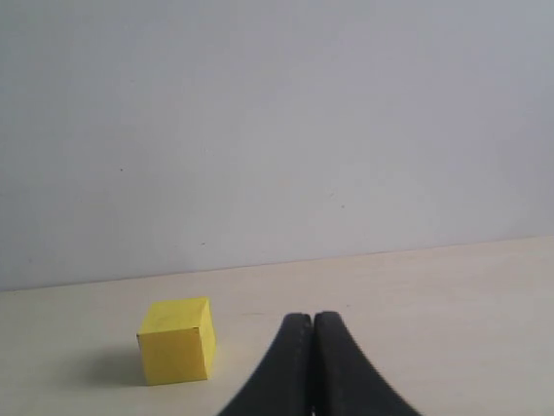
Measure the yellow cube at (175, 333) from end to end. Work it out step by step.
Actual size ≈ 7.7 cm
Opposite edges: (171, 300), (181, 381)
Size in the image = √((181 − 171)² + (381 − 300)²) = 82 px
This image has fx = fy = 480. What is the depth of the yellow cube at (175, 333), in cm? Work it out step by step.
Depth = focal length × actual size ÷ size in the image = 480 × 7.7 ÷ 82 = 45.1 cm
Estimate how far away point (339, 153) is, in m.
0.656
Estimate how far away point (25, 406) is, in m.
0.421
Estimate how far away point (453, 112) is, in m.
0.656
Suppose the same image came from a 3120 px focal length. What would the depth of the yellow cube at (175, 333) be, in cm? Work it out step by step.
Depth = focal length × actual size ÷ size in the image = 3120 × 7.7 ÷ 82 = 293.0 cm
